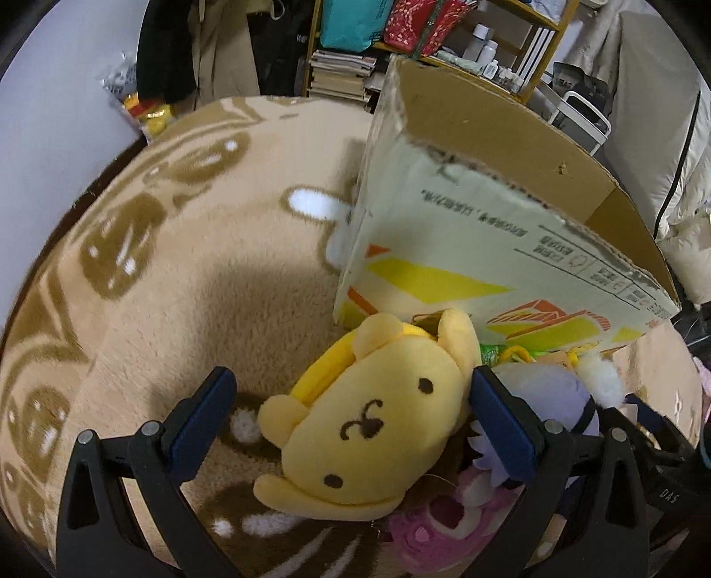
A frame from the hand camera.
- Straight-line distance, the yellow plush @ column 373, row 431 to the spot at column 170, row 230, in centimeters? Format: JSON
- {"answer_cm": 18.7}
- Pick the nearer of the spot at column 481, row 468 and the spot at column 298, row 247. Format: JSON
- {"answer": "spot at column 481, row 468"}
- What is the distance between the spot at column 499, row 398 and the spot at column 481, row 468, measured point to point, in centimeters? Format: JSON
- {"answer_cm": 3.7}
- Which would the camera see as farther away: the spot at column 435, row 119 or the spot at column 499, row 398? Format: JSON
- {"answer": "spot at column 435, row 119"}
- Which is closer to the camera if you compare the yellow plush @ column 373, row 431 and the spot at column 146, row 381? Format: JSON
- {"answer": "yellow plush @ column 373, row 431"}
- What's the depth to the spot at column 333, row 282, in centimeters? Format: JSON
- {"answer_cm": 16.4}
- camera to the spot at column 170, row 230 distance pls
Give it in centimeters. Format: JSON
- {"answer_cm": 16.7}
